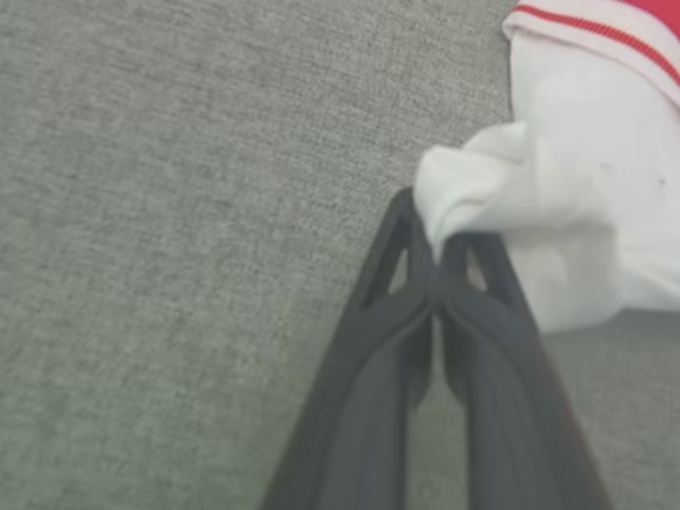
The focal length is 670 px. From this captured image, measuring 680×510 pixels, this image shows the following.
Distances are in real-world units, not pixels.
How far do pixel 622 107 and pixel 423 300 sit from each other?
0.092 metres

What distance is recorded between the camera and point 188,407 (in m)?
0.122

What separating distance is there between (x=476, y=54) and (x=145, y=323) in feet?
0.300

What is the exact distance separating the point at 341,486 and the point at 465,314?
0.98 inches

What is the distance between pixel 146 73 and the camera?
5.47 inches

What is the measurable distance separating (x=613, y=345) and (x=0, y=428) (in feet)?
0.362

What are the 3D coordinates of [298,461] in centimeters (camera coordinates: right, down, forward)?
(-0.4, 1.9, 6.8)

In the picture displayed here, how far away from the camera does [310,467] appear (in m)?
0.068

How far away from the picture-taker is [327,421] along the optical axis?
7.1 cm

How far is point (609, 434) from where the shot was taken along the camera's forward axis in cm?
13.0

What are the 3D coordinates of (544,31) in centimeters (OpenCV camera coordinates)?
(4.9, -5.4, 15.1)

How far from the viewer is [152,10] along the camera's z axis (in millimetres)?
144

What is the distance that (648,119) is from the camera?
0.475ft

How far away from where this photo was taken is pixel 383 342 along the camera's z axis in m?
0.078

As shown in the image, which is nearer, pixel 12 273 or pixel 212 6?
pixel 12 273

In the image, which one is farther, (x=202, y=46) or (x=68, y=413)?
(x=202, y=46)
